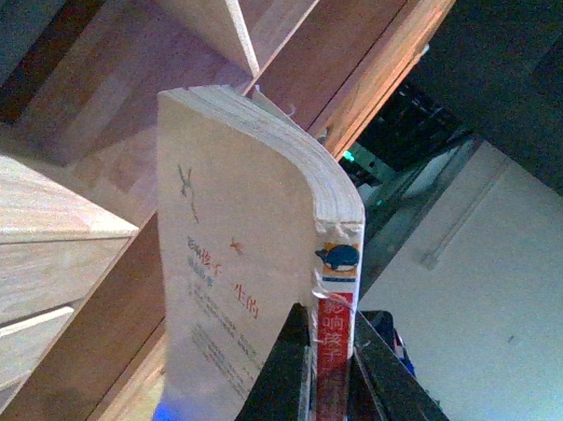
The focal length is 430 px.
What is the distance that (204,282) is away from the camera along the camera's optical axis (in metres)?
0.170

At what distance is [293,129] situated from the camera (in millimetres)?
121

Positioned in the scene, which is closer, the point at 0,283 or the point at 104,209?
the point at 0,283

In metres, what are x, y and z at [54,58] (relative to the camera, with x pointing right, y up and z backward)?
(-0.436, 0.291, -0.837)

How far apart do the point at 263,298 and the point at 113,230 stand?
592 mm

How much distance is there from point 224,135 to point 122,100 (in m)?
0.733

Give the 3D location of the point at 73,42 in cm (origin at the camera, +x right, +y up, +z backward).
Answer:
(-39.5, 32.0, -83.1)

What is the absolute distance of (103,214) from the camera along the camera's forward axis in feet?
2.295

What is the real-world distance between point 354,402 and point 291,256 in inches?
1.49

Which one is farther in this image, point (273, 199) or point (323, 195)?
point (273, 199)

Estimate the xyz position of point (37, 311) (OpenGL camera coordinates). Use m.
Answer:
(-0.348, -0.144, -0.605)

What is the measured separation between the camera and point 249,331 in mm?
140

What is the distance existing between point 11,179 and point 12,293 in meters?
0.161

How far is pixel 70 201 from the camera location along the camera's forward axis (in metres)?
0.648

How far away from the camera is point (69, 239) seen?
55.3cm

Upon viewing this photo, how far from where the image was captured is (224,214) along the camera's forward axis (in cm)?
14.3

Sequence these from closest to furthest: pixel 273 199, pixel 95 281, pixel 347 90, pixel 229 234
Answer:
pixel 273 199
pixel 229 234
pixel 95 281
pixel 347 90

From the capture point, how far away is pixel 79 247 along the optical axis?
0.590 m

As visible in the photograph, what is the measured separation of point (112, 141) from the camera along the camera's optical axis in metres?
0.783

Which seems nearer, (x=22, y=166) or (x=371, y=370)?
(x=371, y=370)

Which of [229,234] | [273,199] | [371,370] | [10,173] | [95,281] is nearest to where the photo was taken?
[371,370]

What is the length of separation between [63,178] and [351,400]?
2.491ft

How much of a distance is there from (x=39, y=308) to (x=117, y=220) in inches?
7.17
